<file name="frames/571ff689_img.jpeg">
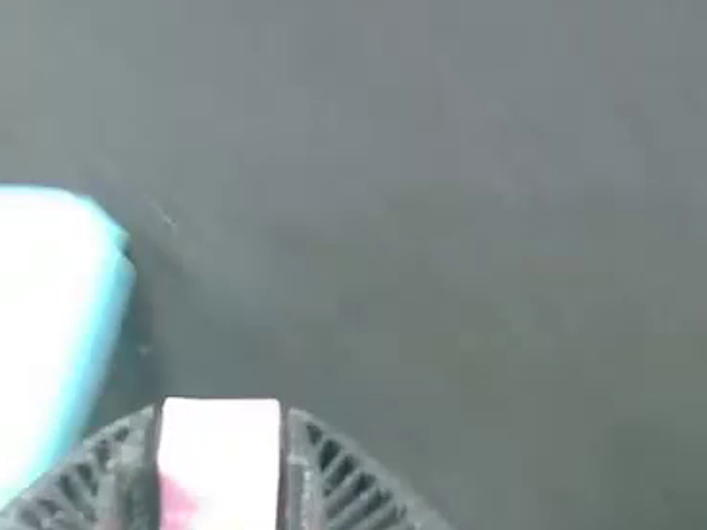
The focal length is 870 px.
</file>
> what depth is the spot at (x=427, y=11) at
0.405 m
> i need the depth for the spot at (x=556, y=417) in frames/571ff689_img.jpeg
0.312 m
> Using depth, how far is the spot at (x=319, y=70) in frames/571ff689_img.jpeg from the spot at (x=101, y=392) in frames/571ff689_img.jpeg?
0.170 m
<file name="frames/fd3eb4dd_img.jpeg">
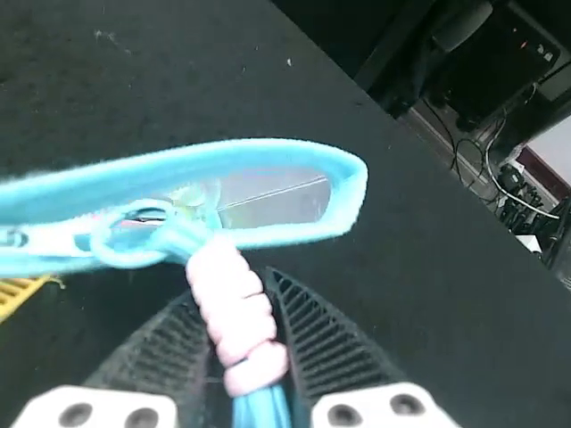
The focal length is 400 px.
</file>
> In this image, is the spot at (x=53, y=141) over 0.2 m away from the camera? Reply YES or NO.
YES
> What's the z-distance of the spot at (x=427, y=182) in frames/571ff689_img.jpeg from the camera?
0.359 m
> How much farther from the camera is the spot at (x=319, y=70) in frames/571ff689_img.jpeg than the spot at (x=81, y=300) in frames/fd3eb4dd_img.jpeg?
0.115 m
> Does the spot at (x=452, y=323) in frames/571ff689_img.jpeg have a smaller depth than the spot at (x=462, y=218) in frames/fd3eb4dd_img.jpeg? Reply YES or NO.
YES
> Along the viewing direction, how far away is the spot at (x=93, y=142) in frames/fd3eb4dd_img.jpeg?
0.325 m
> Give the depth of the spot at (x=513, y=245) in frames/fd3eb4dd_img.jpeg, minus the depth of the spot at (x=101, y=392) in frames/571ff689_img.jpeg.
0.102 m
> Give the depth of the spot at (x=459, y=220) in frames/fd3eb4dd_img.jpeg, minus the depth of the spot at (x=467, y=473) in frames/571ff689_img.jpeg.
0.107 m
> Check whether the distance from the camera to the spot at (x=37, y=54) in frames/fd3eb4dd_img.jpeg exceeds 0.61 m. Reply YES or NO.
NO
